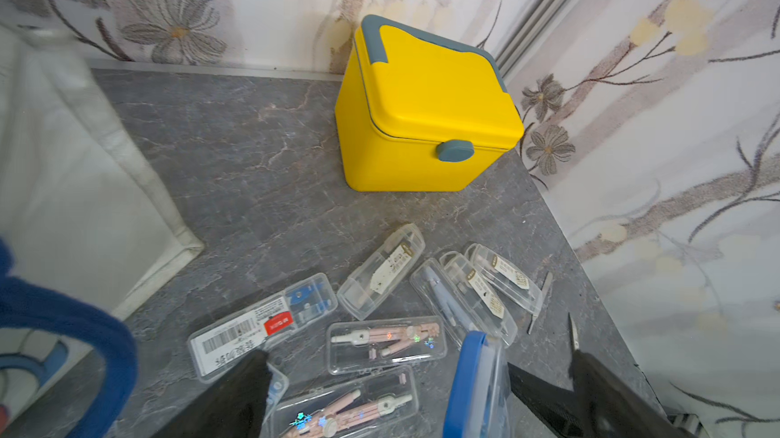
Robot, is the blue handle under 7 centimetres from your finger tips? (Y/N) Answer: N
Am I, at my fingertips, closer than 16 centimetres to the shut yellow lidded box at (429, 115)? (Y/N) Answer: N
